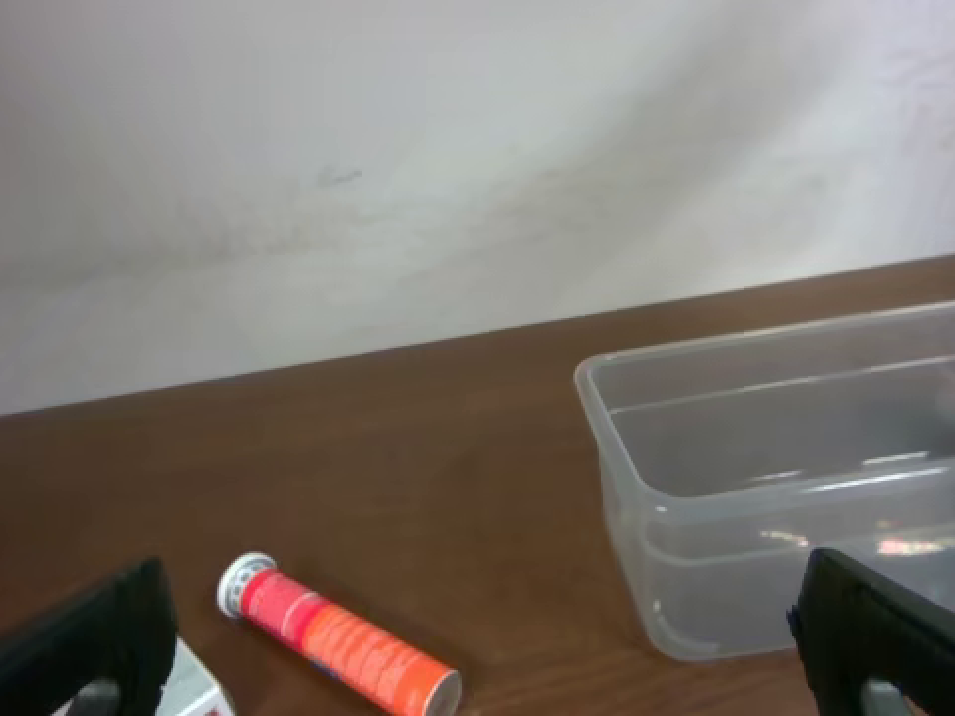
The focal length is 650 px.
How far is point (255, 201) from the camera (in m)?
0.568
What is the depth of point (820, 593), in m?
0.089
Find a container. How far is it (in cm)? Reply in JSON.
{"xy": [633, 488], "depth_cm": 25.3}
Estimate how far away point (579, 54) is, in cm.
55.3
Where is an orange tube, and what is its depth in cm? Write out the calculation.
Location: (339, 637)
Opposite edges: (323, 668), (355, 616)
Apparent size = √((355 − 323)² + (668 − 616)²) = 61 px
Real size ≈ 2.6 cm
Distance from the camera = focal length × real size ÷ apparent size = 650 × 2.6 ÷ 61 = 27.7 cm
